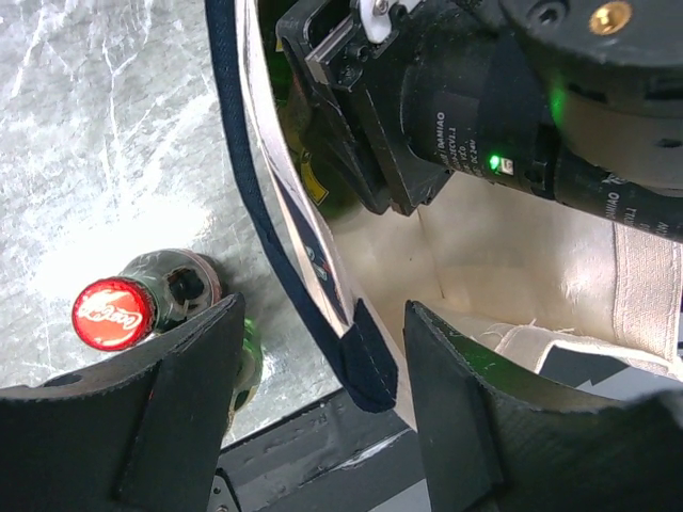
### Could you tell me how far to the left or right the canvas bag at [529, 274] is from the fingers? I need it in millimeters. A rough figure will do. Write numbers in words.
One hundred thirty-six millimetres right

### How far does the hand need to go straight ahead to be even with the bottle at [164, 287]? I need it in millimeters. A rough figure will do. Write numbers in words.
Twenty-five millimetres

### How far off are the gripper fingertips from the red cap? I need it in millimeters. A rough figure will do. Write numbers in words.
Seventy-six millimetres

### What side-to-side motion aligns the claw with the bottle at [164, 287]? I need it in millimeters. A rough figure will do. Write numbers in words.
Seventy-two millimetres left

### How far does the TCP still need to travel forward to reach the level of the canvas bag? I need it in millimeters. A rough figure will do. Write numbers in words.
Ninety-six millimetres

